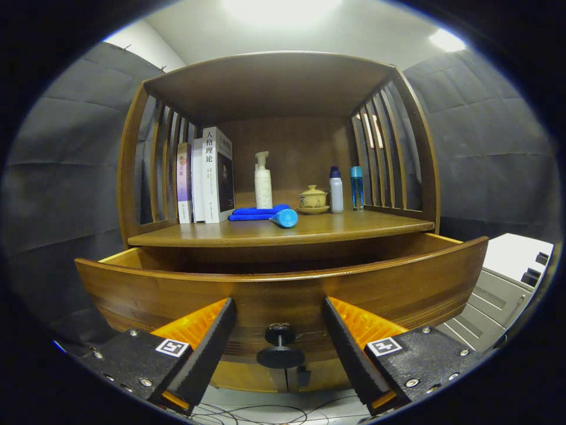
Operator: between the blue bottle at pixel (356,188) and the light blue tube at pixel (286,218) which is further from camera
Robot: The blue bottle is deeper.
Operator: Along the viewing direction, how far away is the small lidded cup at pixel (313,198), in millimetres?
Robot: 483 mm, roughly.
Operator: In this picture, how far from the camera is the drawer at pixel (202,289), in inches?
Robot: I'd estimate 5.6 in.
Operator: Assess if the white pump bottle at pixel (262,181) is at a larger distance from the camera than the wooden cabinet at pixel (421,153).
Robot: yes
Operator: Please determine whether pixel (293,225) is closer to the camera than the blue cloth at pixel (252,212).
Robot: yes
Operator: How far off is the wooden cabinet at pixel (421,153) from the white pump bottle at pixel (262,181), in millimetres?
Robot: It's about 378 mm.
